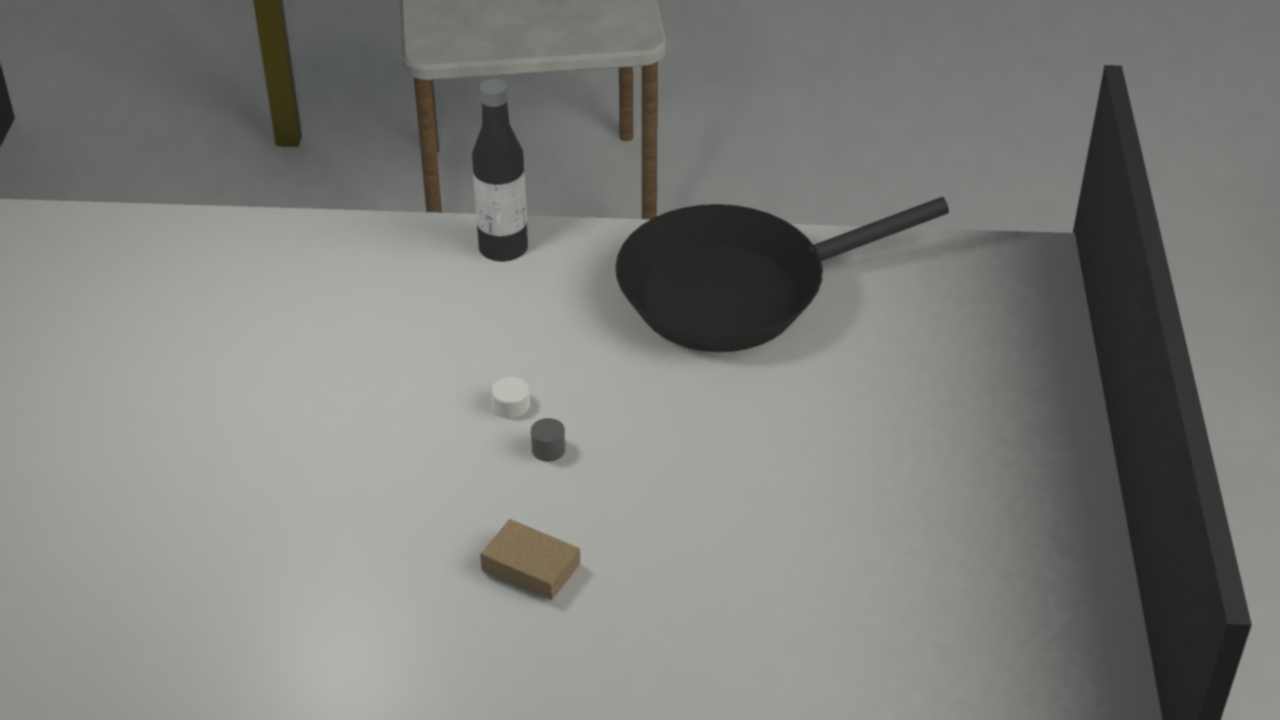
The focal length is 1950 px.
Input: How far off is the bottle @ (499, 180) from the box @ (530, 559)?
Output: About 0.51 meters.
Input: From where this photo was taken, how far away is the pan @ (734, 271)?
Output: About 2.31 meters.
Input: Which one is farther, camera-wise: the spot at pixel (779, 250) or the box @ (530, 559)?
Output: The spot at pixel (779, 250).
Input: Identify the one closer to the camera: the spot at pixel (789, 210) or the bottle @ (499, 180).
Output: The bottle @ (499, 180).
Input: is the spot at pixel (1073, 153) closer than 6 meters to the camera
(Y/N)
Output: Y.
